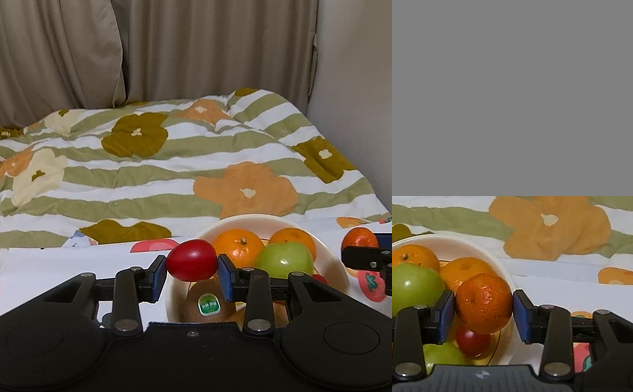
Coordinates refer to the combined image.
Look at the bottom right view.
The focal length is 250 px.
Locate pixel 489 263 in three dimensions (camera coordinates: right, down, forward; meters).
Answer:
(-0.023, -0.030, 0.249)

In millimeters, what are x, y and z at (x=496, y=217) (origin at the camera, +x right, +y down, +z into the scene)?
(-37, -172, 558)

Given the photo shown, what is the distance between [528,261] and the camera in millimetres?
312

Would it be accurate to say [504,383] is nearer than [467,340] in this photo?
Yes

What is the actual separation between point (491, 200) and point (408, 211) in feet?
0.780

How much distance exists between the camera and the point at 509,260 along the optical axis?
315mm

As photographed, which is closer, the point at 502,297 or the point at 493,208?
the point at 502,297

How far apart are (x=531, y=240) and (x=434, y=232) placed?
23.4 centimetres

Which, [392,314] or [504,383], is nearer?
[504,383]

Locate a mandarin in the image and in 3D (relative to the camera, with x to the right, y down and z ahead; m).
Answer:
[484,302], at (-0.015, 0.005, 0.133)

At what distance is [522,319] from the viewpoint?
117 mm

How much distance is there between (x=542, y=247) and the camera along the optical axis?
0.517 meters

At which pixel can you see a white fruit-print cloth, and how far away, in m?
(631, 298), 0.259 m

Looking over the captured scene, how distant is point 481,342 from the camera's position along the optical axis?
215 millimetres

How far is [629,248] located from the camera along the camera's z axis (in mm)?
496

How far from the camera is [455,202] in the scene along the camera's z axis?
600 mm

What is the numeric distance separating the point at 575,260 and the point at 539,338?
1.393 ft

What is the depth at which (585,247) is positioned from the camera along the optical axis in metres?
0.515

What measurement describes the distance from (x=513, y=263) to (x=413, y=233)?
38.0 centimetres
